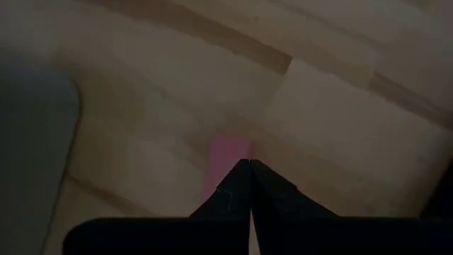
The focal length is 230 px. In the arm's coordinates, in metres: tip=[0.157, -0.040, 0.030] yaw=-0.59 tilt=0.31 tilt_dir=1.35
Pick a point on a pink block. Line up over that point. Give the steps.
Pink block: pixel (230, 147)
Where the gripper would land: (251, 152)
Gap right in the picture ≈ -0.013 m
Gap up in the picture ≈ 0.003 m
Picture right, in the arm's axes = (cos(yaw), sin(yaw)) = (cos(-0.59), sin(-0.59)) = (0.831, -0.556)
Picture up, in the arm's axes = (-sin(yaw), cos(yaw)) = (0.556, 0.831)
Move = gap right * picture right + gap up * picture up = -0.013 * (0.831, -0.556) + 0.003 * (0.556, 0.831) = (-0.009, 0.010) m
Goal = tip + move = (0.157, -0.040) + (-0.009, 0.010) = (0.148, -0.030) m
Distance to move = sqrt((-0.009)^2 + 0.010^2) = 0.013 m
Lined up to begin with (within 0.02 m)? 0.013 < 0.02, so yes
